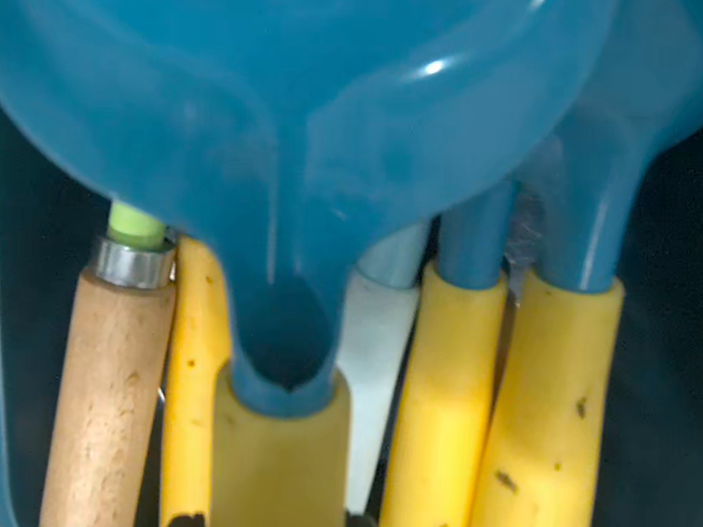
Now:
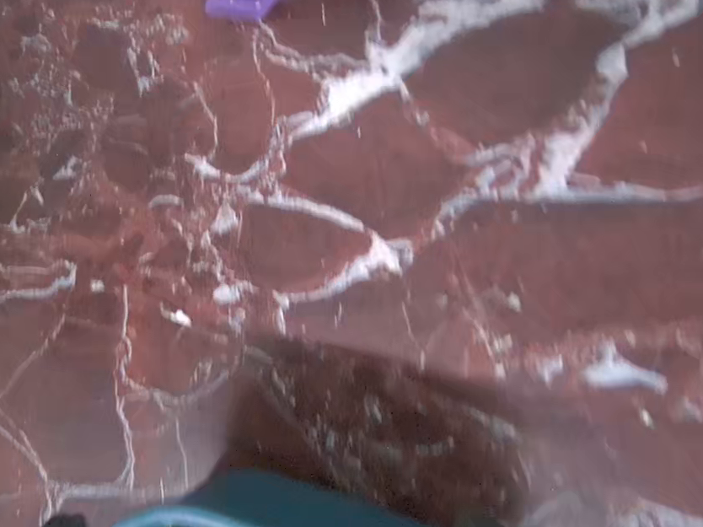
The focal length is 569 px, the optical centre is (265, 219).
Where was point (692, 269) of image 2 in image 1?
out of view
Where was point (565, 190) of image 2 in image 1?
out of view
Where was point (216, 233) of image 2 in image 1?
out of view
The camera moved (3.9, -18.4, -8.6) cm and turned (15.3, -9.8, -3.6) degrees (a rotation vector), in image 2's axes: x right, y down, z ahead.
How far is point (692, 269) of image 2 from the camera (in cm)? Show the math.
Same point in image 1: out of view, so can't triangulate
Estimated depth ≈ 19.8 cm
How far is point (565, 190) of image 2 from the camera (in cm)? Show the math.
Same point in image 1: out of view, so can't triangulate
Estimated depth ≈ 21.2 cm
